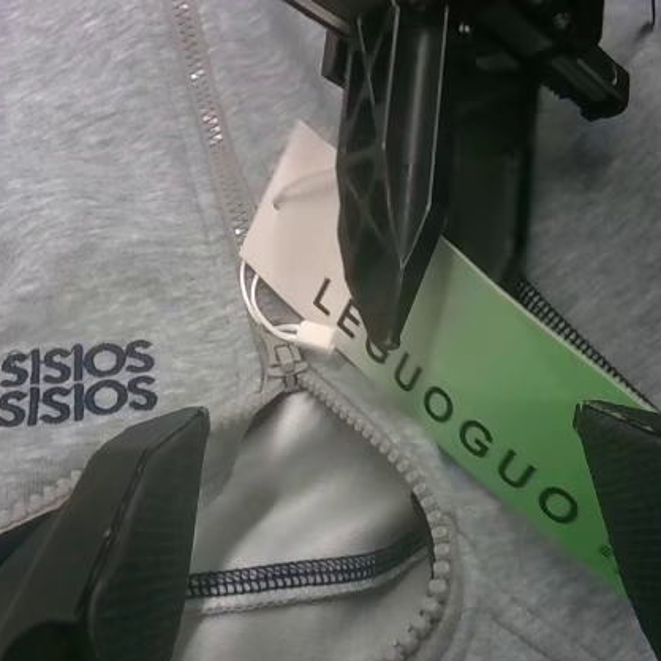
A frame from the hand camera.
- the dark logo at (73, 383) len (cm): 4.1
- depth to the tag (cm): 14.4
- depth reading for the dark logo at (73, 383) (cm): 17.6
